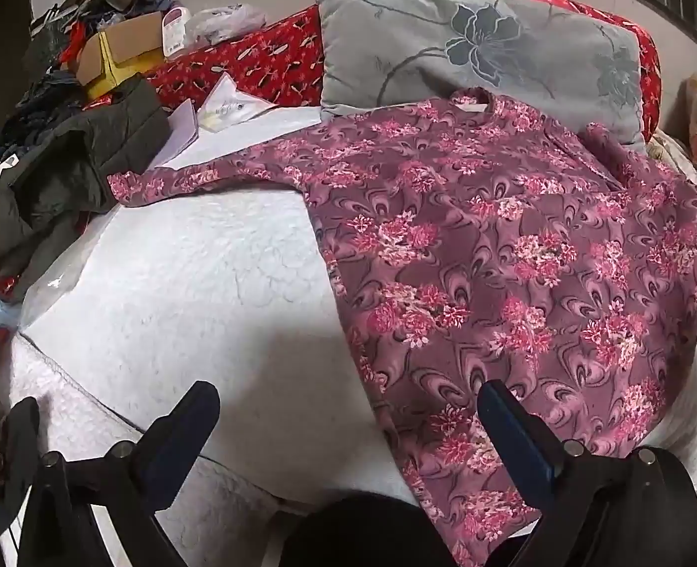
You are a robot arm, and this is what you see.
is the camera less than 7 centimetres away from pixel <498, 507>
Format: JSON Answer: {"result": false}
What's the 3D distance the grey flowered pillow at <463, 53> to the white quilt at <189, 292>, in cm? Roughly is fine. Format: JSON Answer: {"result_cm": 51}
For my depth test, please say which of the grey flowered pillow at <463, 53> and the white quilt at <189, 292> is the farther object. Format: JSON Answer: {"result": "grey flowered pillow"}
Farther one, pixel <395, 154> or pixel <263, 480>? Format: JSON Answer: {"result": "pixel <395, 154>"}
Estimate how far pixel <120, 103> lies from pixel <498, 507> in the physical scene. Use cm. Roughly is fine. Format: JSON Answer: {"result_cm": 74}
